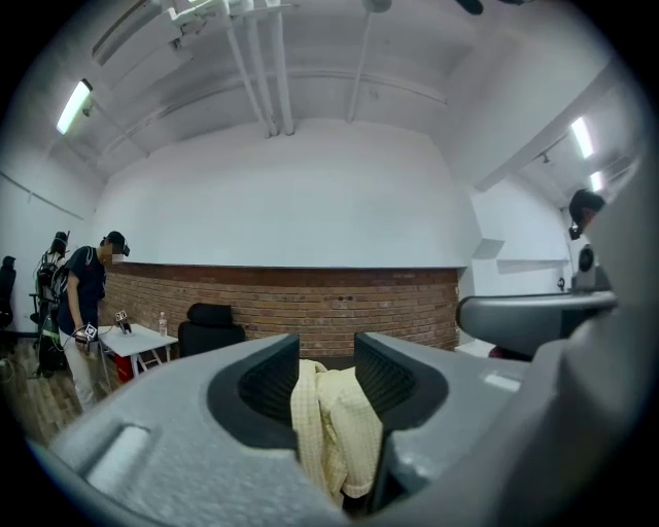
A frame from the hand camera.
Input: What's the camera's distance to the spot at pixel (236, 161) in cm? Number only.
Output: 123
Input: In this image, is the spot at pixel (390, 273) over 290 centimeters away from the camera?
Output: No
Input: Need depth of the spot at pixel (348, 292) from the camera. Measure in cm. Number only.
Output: 119
